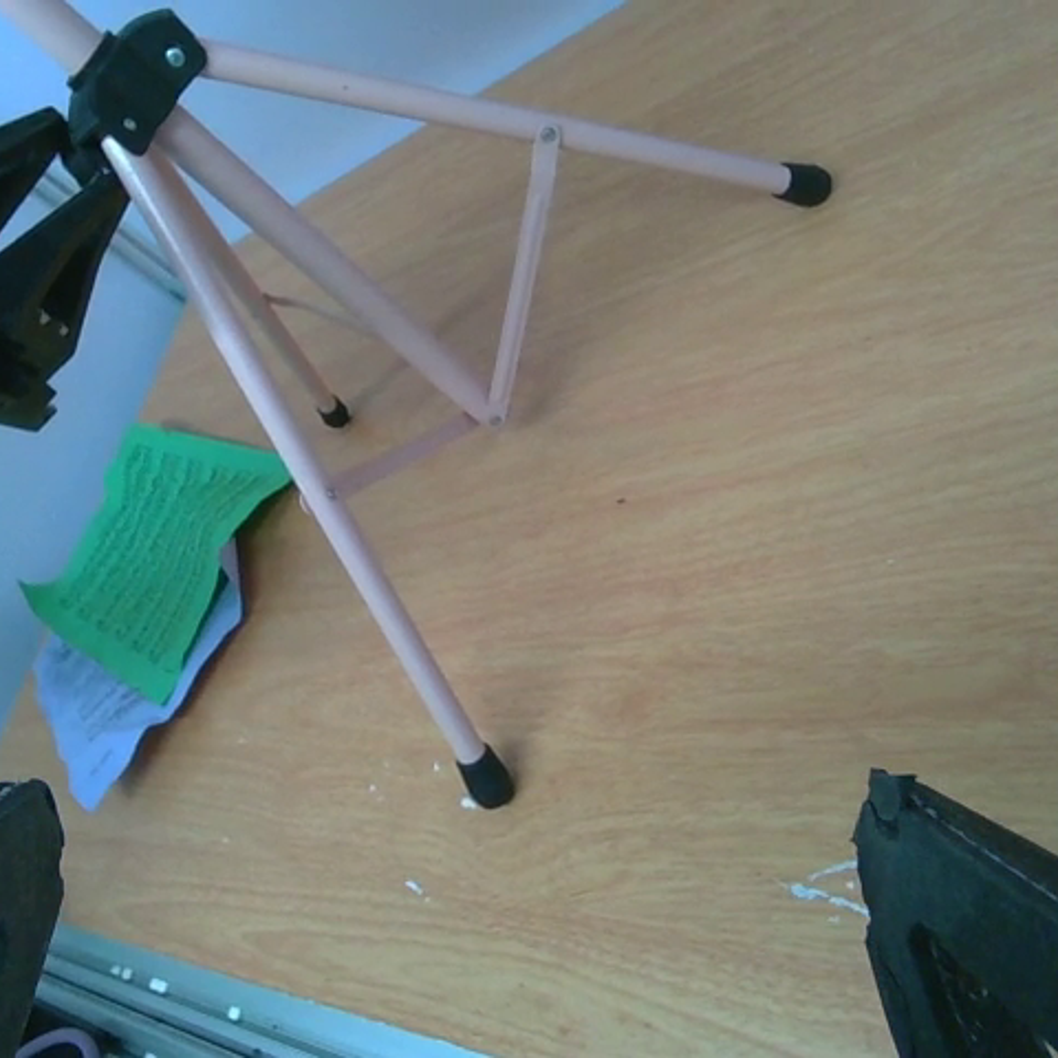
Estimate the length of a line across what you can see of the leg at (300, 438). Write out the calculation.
Physical size ≈ 30.0 cm
Opposite edges: (142, 160), (507, 801)
Apparent size = sqrt((507 - 142)^2 + (801 - 160)^2) = 738 px
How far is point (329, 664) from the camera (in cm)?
51.4
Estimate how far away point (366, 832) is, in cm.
43.3
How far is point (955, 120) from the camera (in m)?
0.40
